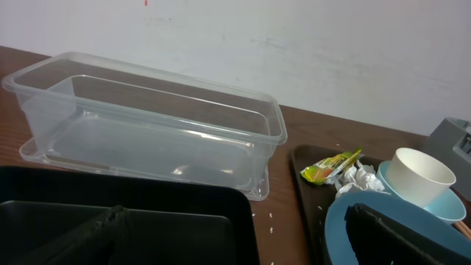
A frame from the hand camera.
**Suppose the lens faces south horizontally: is the cup more to the west or east of the image centre?**
west

**From the camera's perspective, should a hand pushing the cup sideways away from the gripper start on its right or left side?**
left

